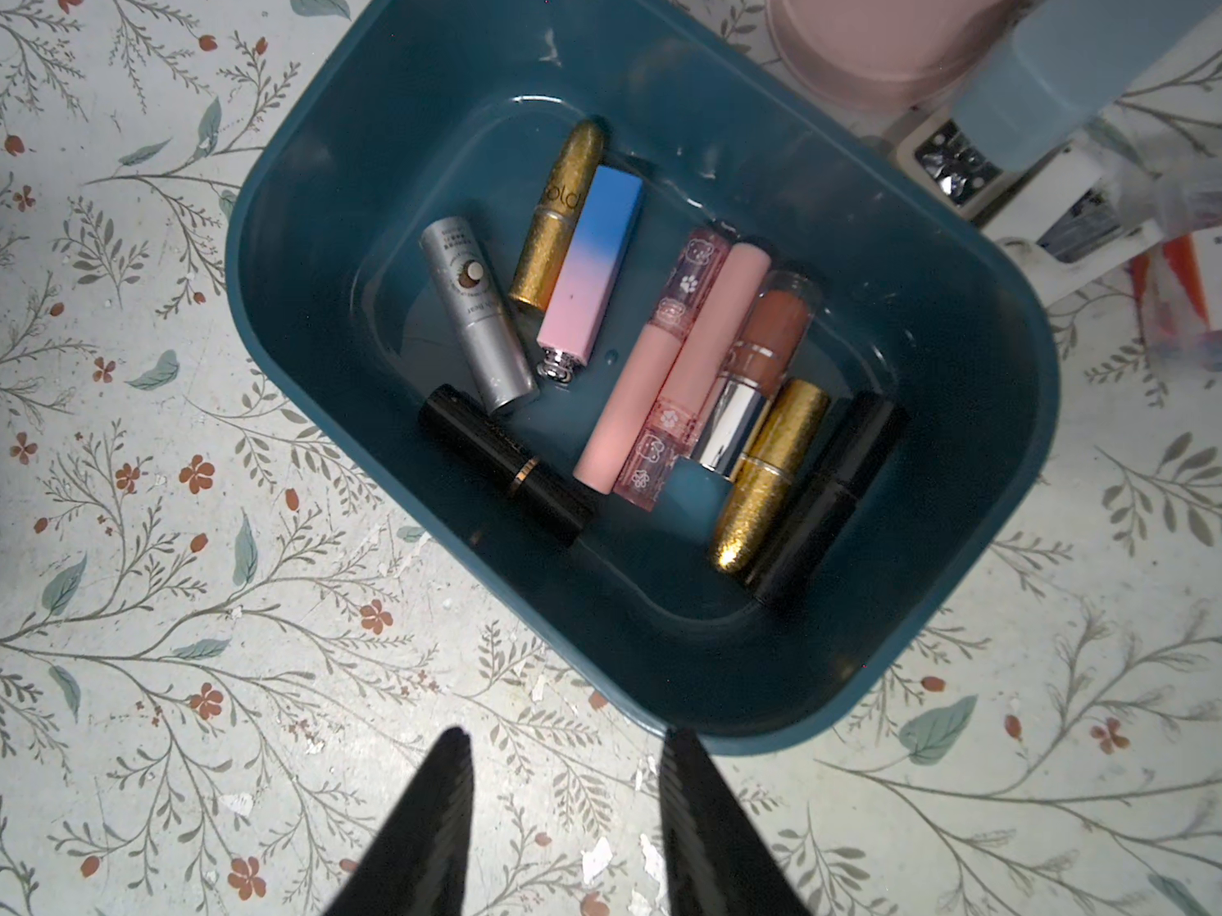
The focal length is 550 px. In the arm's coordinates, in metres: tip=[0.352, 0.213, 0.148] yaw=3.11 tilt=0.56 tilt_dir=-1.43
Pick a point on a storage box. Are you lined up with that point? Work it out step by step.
Storage box: pixel (287, 306)
Going straight down, the gripper lands at: (612, 624)
Offset right in the image: about -0.124 m
Offset up in the image: about 0.110 m
Image right, in the arm's axes = (cos(yaw), sin(yaw)) = (cos(3.11), sin(3.11)) = (-1.000, 0.032)
Image up, in the arm's axes = (-sin(yaw), cos(yaw)) = (-0.032, -1.000)
Move = offset right * image right + offset up * image up = -0.124 * (-1.000, 0.032) + 0.110 * (-0.032, -1.000) = (0.120, -0.114) m
New position = tip + move = (0.352, 0.213) + (0.120, -0.114) = (0.472, 0.099) m
Length of the move = sqrt(0.120^2 + (-0.114)^2) = 0.166 m
Lined up (within 0.02 m)? 0.166 >= 0.02, so no
